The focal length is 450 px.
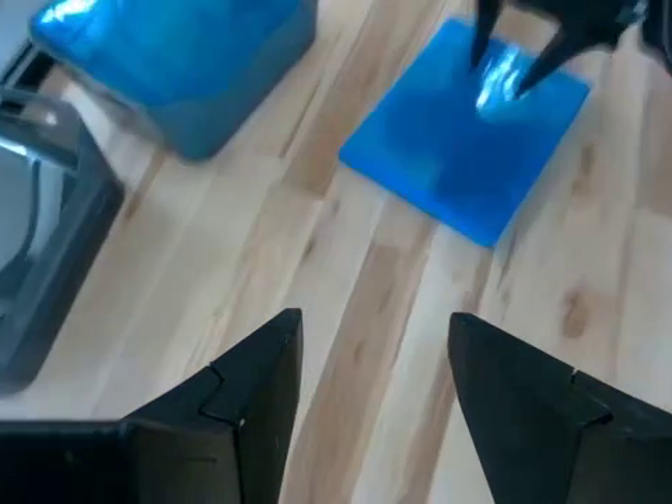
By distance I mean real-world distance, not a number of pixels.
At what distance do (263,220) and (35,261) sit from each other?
0.497 ft

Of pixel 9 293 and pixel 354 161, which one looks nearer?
pixel 9 293

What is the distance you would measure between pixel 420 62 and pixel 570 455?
1.263 ft

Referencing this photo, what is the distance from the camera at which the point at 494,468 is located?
84 mm

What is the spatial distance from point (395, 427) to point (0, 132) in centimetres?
32.5

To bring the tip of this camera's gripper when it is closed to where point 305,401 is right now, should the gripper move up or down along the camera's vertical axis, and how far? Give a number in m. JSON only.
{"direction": "down", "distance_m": 0.079}

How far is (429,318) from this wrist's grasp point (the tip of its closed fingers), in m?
0.218

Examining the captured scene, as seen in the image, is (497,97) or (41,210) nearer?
(41,210)

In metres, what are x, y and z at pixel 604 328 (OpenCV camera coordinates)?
(0.188, 0.053, 0.312)

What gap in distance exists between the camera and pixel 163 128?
0.328 meters

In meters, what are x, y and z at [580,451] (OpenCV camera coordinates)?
(0.033, 0.027, 0.060)

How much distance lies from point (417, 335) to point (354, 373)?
5.1 cm

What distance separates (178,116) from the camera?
1.037ft

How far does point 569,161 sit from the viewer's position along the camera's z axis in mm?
361

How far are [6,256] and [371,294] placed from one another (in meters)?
0.239

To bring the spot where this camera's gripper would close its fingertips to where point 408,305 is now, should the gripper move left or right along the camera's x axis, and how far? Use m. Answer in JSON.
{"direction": "right", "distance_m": 0.039}

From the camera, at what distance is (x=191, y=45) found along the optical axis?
1.081 feet

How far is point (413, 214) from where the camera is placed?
1.140 feet

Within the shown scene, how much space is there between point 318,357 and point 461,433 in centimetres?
10.5

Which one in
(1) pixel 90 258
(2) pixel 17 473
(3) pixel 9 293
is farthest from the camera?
(1) pixel 90 258

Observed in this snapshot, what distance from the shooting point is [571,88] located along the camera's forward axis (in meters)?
0.375

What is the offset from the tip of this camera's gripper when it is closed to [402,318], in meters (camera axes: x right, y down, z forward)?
(0.035, 0.027, 0.210)

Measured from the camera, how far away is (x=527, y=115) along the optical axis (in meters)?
0.367

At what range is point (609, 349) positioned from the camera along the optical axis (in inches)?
12.05

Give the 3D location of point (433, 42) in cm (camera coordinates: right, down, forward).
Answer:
(8.6, -18.5, 40.0)

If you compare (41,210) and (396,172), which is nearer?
(41,210)

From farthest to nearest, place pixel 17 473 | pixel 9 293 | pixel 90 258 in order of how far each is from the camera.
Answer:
1. pixel 90 258
2. pixel 9 293
3. pixel 17 473
